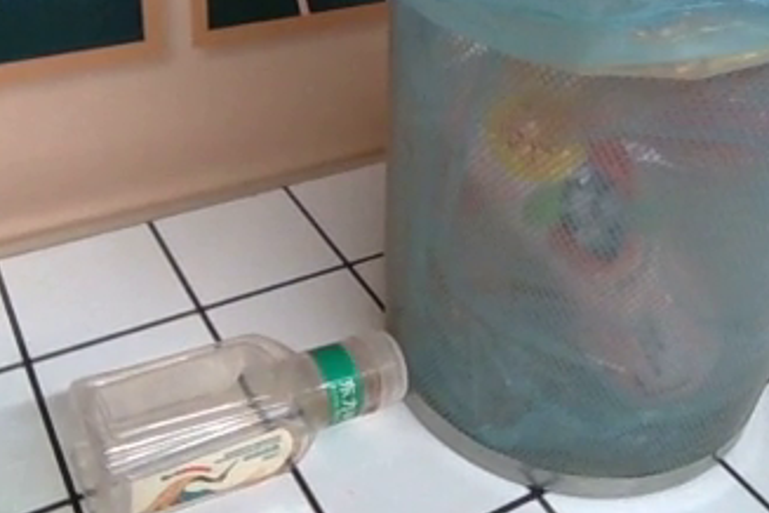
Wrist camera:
Assuming the camera doesn't move, which way should the bin at pixel (638, 132) be pushed sideways so it sits in the horizontal centre of the image?
left
To place the bin at pixel (638, 132) at the bottle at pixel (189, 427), which direction across the image would it travel, left or right?
left
